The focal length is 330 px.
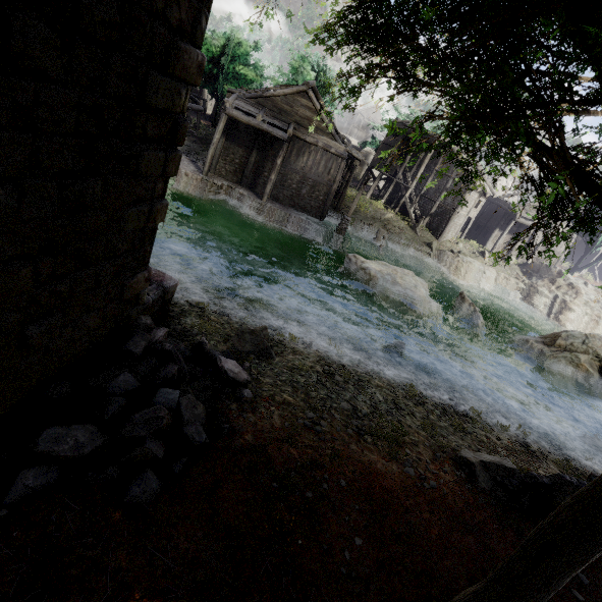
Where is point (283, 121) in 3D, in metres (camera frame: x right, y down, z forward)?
(-1.31, -13.55, 24.40)

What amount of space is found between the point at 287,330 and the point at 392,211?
3003 centimetres

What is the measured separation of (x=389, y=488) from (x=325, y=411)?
7.03 ft

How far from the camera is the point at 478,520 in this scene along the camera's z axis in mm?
5849

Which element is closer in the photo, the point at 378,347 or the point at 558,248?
the point at 378,347

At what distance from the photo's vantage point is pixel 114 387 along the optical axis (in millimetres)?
4940

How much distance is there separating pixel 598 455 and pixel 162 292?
16120mm

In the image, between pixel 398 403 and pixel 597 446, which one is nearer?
pixel 398 403

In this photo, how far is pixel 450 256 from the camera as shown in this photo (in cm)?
3306

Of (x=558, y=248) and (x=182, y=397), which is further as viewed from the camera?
(x=558, y=248)

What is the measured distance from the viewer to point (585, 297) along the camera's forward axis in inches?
1327

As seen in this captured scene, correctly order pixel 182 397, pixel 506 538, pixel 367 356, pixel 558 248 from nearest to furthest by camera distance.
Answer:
1. pixel 182 397
2. pixel 506 538
3. pixel 367 356
4. pixel 558 248

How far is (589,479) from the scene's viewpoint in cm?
952

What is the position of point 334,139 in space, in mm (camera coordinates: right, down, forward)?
(2616, -12613, 25139)

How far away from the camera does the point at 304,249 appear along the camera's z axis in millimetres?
22751

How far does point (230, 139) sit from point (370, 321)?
18.2m

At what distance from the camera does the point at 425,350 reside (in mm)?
15537

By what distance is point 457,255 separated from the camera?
33.2 m

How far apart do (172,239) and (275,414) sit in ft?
39.9

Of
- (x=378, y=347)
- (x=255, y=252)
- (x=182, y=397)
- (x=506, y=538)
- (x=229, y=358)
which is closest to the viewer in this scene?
(x=182, y=397)

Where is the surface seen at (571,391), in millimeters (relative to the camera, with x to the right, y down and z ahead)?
(15768, 5271, 18941)

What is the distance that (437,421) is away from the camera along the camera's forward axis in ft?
30.3

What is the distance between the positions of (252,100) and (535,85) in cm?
2584
